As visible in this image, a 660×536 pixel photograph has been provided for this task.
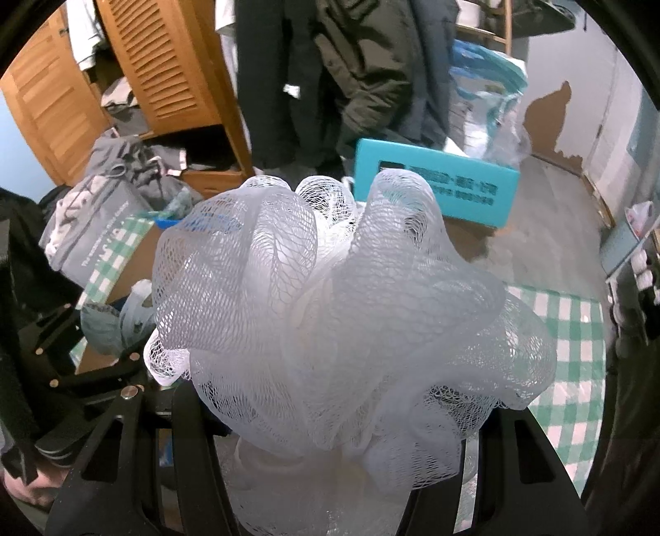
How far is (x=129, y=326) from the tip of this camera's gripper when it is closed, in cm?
13.8

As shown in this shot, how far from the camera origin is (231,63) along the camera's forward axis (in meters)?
0.472

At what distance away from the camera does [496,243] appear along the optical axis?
0.781 metres

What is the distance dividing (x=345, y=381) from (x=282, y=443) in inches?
1.24

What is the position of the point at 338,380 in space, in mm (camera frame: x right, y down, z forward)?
(6, 34, 72)

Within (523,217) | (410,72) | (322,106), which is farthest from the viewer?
(523,217)

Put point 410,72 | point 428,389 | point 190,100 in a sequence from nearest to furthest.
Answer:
point 428,389 < point 410,72 < point 190,100

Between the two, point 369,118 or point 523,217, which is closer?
point 369,118

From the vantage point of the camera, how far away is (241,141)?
0.742 m

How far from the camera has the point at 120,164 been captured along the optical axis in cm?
50.4

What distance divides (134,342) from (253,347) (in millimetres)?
135

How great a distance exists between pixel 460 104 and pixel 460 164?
0.126 m

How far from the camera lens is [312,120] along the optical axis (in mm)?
501

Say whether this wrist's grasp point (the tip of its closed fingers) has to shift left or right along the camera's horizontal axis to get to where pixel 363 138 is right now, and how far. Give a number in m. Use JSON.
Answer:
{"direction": "right", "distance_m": 0.083}

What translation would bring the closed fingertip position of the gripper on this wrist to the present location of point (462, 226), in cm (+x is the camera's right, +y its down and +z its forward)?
(32.1, -12.7, 37.7)

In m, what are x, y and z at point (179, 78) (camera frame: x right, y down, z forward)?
(-0.421, -0.563, 0.518)

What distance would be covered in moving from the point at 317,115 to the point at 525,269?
85.4 centimetres

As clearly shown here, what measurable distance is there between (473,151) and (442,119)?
0.100 metres

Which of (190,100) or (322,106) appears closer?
(322,106)

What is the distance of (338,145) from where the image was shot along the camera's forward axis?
488mm

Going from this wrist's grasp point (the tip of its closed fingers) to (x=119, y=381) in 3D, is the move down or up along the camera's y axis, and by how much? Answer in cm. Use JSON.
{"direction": "down", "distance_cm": 2.9}

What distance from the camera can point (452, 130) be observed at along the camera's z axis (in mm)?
405

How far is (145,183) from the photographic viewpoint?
2.711 feet

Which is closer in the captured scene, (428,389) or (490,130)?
(428,389)

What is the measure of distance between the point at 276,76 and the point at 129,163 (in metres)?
0.703

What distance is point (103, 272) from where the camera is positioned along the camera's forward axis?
1.577 feet

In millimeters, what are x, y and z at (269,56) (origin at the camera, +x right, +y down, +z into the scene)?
(-105, -446, 395)
